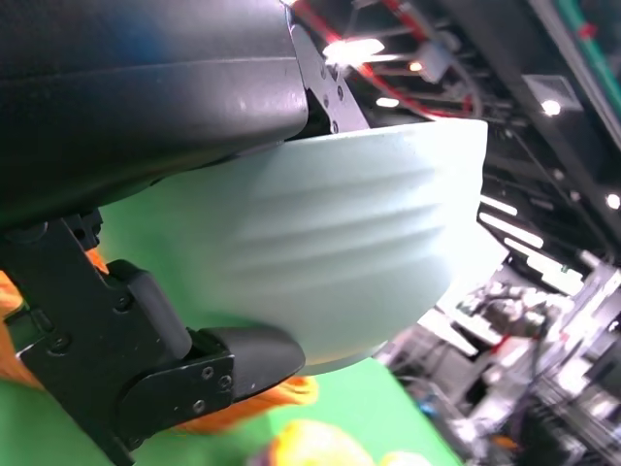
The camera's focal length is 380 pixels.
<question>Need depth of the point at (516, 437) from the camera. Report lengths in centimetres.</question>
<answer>261 cm.</answer>
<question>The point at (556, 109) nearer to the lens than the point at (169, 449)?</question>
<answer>No.</answer>
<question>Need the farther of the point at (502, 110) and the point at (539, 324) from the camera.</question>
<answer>The point at (502, 110).</answer>
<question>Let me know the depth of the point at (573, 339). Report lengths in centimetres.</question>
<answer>242 cm.</answer>
